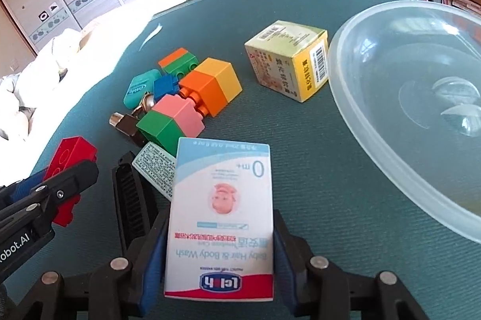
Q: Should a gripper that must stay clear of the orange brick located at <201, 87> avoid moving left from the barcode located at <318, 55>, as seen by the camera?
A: Yes.
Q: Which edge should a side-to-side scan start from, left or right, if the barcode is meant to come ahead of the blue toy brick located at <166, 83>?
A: Right.
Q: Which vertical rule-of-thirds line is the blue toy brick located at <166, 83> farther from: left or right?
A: Right.
